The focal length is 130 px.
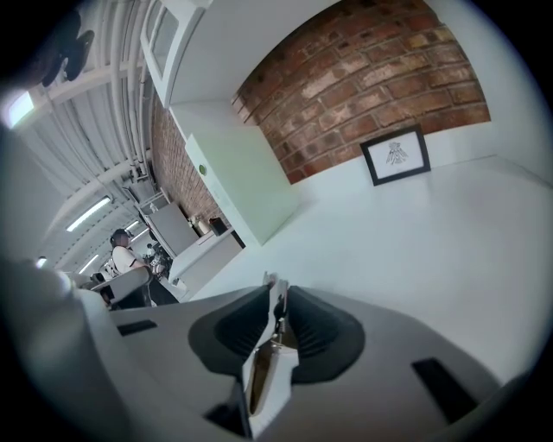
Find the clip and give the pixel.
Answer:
[269, 346]

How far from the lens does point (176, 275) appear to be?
0.633 meters

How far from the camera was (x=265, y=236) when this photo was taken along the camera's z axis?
0.337 m

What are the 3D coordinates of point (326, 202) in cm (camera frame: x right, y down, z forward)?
(13.8, -6.0, 36.8)

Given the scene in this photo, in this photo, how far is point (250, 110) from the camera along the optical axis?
442 mm

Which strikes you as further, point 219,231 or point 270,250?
point 219,231

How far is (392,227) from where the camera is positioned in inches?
6.15

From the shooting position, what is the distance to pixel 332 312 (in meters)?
0.061

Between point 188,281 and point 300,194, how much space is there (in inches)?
32.17

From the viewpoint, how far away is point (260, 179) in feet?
1.168

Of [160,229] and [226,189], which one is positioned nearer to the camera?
[226,189]

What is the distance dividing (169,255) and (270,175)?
257.2 centimetres

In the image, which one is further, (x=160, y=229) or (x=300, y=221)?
(x=160, y=229)

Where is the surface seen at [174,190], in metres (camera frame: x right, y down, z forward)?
(-1.652, -0.517, 1.716)

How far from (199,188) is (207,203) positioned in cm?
16.6

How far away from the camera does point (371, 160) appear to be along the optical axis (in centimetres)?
25.5

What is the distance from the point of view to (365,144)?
0.803ft

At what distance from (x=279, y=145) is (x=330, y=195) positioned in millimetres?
289
